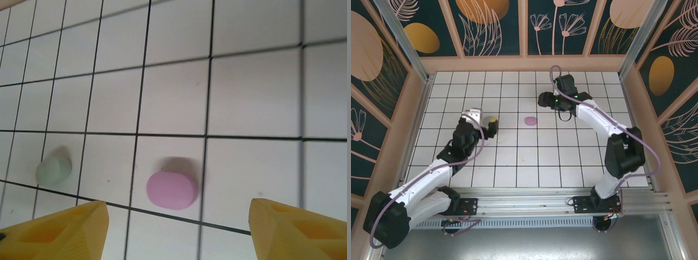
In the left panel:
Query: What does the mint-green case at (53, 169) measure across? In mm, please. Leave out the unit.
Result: 56
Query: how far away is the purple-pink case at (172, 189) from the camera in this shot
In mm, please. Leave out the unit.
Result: 237
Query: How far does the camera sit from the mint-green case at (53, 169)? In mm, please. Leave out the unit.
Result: 325
